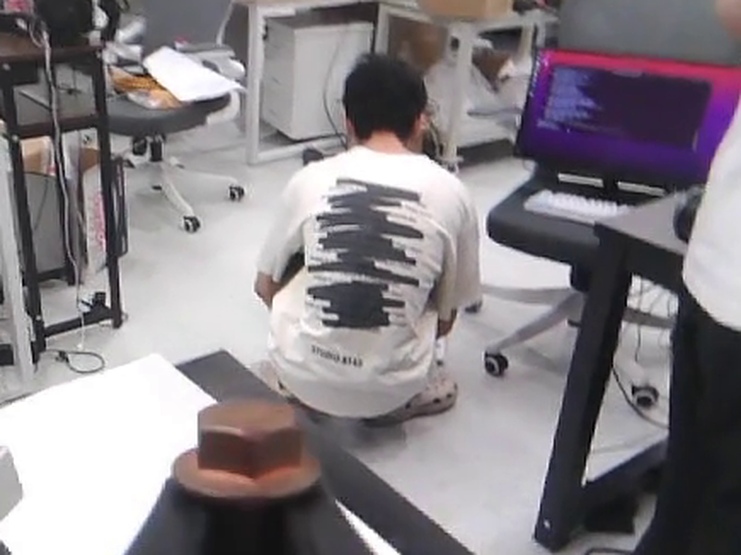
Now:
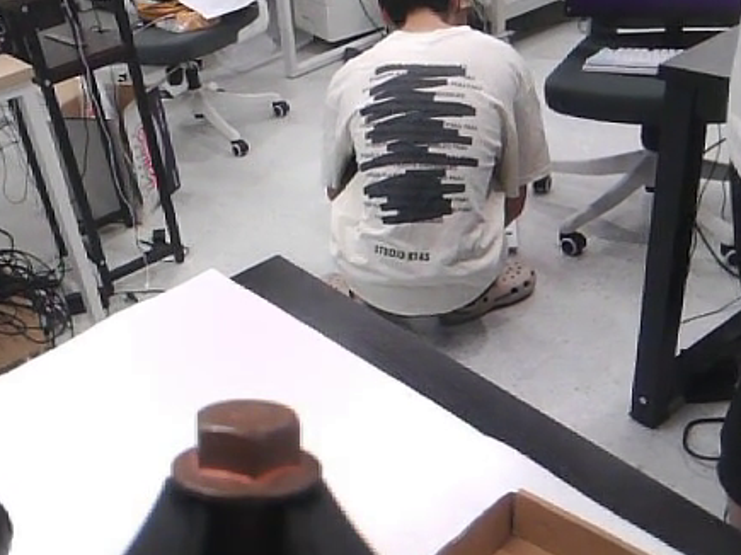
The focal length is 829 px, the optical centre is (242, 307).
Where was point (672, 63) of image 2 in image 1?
[607, 223]
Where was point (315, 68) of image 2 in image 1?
[275, 160]
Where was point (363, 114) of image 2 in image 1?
[319, 220]
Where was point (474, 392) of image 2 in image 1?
[396, 514]
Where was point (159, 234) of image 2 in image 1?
[100, 296]
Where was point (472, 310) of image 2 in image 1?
[395, 416]
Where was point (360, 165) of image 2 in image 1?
[307, 266]
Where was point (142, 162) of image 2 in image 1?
[94, 224]
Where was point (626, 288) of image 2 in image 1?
[541, 413]
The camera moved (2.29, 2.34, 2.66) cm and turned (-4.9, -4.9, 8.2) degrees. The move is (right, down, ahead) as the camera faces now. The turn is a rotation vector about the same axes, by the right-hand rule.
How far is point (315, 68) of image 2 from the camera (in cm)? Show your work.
Same point in image 1: (275, 160)
Lens distortion: small
Without the rotation = (275, 160) rotated by (4.9, 4.9, -8.2) degrees = (320, 76)
Disparity in y = 76 − 68 = 8 px, too small to triangulate
Estimated depth ≈ 373.8 cm
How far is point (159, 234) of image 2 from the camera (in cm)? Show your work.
Same point in image 1: (100, 296)
Lens distortion: small
Without the rotation = (100, 296) rotated by (4.9, 4.9, -8.2) degrees = (166, 241)
Disparity in x = 166 − 159 = 7 px, too small to triangulate
Estimated depth ≈ 260.3 cm
